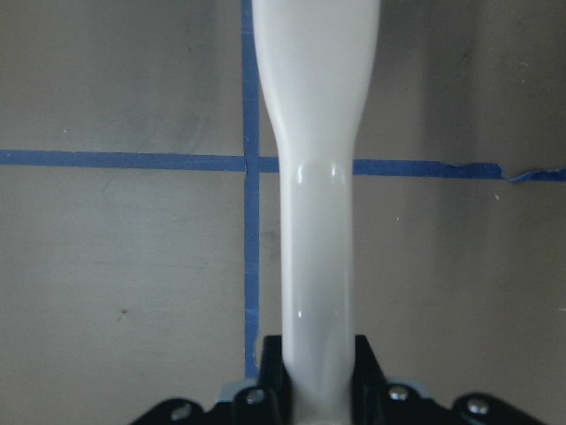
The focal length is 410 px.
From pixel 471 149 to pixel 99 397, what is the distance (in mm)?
324

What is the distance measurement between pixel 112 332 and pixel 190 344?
5.9cm

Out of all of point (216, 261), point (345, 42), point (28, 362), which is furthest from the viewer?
point (28, 362)

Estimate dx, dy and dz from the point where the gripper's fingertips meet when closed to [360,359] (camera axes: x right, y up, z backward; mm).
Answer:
(13, 10, 22)

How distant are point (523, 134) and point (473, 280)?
0.317 feet

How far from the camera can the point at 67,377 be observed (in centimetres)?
31.5

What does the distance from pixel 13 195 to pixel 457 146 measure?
11.58 inches

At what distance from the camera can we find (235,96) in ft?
0.822

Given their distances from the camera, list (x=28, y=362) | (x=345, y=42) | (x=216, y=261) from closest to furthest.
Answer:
1. (x=345, y=42)
2. (x=216, y=261)
3. (x=28, y=362)

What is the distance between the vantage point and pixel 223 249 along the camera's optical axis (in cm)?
27.7

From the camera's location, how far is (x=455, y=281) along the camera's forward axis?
270 mm

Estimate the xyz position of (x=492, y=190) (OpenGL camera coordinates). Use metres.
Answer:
(0.126, 0.012, -0.253)

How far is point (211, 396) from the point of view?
12.15 inches

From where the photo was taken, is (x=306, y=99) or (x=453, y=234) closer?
(x=306, y=99)

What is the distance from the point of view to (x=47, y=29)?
249 millimetres

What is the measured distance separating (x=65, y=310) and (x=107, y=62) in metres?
0.179

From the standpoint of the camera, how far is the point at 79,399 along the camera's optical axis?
32.0cm

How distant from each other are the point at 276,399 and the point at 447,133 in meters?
0.193

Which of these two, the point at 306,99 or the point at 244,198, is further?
the point at 244,198

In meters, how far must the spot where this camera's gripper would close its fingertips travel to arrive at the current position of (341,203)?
0.072

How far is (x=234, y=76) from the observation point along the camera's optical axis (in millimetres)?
248

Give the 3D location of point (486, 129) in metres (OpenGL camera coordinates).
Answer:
(0.119, 0.048, -0.244)

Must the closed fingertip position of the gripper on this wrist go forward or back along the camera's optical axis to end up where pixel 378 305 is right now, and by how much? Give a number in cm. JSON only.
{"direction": "forward", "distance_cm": 11.9}

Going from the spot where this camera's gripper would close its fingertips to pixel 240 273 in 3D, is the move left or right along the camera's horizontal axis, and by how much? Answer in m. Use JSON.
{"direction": "left", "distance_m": 0.043}

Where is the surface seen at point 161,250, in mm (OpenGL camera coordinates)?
(-87, -28, -281)

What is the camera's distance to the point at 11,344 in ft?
1.023

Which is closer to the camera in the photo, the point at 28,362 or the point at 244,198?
the point at 244,198
